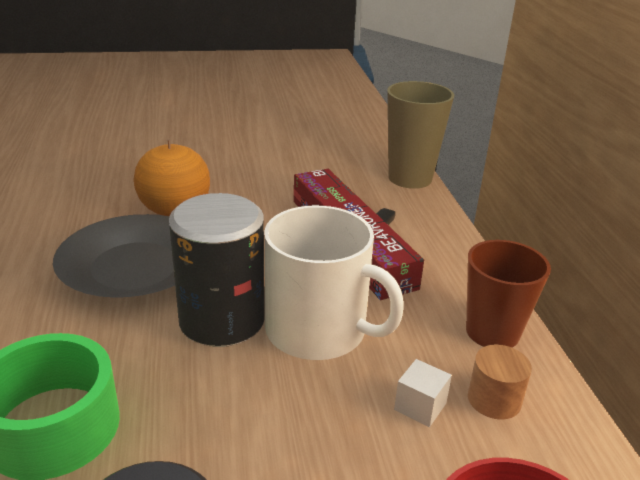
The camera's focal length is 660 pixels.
### I need the actual distance from the plate @ <118, 257> to the can @ <218, 268>, not the on-screen one. I need it in millimeters. Roughly is fine.
190

### I'm trying to tell which is farther from the camera, the point at <582, 52> or the cup @ <499, 299>.
point at <582, 52>

### Work out how far the point at <279, 234> is from the cup @ <499, 299>. I need it in millimeters. Roughly is fine.
187

### Need depth of the plate @ <118, 257> from the camera. I need it in millimeters. Roughly is fine.
653

### How far does the point at <343, 57> sit from the point at <627, 389> (millimeters)? Roughly is fine.
758

### Compute the depth of the can @ <218, 268> in camera coordinates. I need it in millimeters. Roughly is fine.
506

### Check if the point at <279, 234> is closer to camera than the point at <627, 389>. (yes/no)
Yes.

### Compute the depth of the point at <343, 57> in camera coordinates. I need it in millimeters. Roughly is fine.
1254

